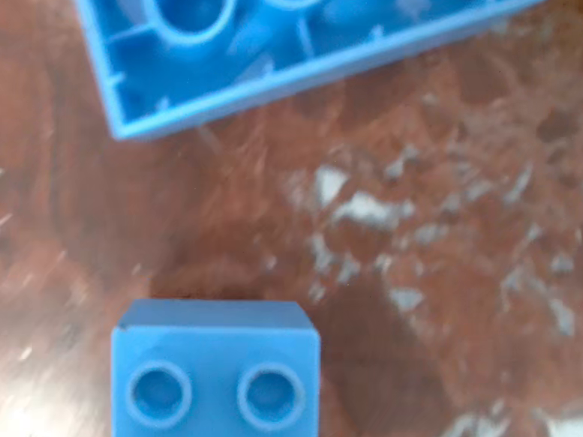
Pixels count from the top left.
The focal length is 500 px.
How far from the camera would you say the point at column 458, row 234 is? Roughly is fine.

10 centimeters

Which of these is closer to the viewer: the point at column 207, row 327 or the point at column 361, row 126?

the point at column 207, row 327

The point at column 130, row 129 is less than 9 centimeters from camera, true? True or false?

true

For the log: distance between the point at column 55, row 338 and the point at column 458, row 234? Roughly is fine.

8 centimeters

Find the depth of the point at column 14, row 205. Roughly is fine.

9 centimeters

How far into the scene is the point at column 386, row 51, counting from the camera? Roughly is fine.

8 centimeters

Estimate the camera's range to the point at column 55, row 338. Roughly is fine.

10 centimeters

